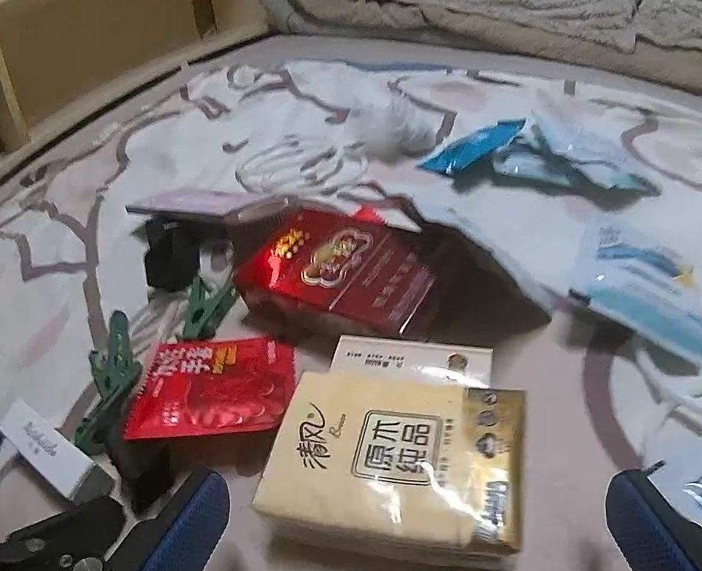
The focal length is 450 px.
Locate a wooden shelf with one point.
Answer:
(125,11)

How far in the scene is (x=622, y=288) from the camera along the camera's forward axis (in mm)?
160

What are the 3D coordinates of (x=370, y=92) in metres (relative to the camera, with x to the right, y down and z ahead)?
(0.015, -0.207, 0.450)

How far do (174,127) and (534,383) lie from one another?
1.462 feet

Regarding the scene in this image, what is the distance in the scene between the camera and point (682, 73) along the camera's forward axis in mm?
541

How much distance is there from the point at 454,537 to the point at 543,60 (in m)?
0.781

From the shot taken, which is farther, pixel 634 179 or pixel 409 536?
pixel 634 179

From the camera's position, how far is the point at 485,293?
199 millimetres

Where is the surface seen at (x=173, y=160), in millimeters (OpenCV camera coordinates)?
(-170, -121, 391)

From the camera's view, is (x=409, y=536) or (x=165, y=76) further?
(x=165, y=76)

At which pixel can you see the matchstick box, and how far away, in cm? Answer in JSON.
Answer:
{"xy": [49, 447], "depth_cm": 14.2}

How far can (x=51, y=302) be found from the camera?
248 mm

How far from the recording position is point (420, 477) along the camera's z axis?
0.110 m

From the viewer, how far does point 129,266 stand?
10.48 inches

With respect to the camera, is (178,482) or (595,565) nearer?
(595,565)

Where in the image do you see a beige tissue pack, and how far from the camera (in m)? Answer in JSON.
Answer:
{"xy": [394, 462], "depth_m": 0.115}

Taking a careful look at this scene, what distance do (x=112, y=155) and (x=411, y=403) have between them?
1.423 feet

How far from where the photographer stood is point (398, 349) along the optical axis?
0.502 feet

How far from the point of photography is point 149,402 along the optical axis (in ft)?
0.496

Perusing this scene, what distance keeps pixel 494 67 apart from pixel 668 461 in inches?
25.25
